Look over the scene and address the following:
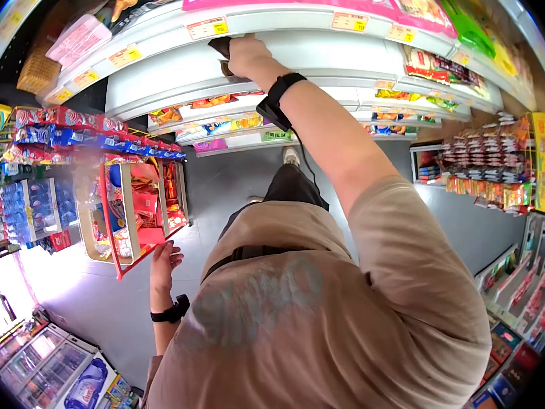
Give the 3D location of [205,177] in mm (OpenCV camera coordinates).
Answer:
(-446, -180, 1341)

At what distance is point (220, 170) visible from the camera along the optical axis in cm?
133.6

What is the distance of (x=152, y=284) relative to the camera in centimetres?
40.2

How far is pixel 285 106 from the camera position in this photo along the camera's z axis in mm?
276

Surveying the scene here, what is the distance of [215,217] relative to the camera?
1.406m

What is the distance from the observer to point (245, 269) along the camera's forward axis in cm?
30.1

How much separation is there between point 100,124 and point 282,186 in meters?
0.536

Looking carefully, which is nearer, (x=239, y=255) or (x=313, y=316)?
(x=313, y=316)

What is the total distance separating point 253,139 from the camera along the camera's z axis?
118.3 centimetres

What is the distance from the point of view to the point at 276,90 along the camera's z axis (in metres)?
0.268

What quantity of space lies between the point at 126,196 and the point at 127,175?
3.08 inches

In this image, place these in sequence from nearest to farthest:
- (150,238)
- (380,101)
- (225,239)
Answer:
(225,239) < (380,101) < (150,238)

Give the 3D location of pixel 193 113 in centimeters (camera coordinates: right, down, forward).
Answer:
(-26.6, -30.8, 62.7)

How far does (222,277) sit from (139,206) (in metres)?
0.768

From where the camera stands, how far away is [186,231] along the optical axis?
1392 mm

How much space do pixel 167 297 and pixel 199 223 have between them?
1004mm

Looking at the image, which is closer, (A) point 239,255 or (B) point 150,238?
(A) point 239,255

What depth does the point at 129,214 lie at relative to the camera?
0.629 meters

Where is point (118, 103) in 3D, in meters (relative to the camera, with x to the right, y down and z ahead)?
(-0.385, -0.250, 0.375)

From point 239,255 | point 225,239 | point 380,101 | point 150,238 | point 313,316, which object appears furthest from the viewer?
point 150,238

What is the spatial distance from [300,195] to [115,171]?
648 mm

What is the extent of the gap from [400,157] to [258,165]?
1.196m
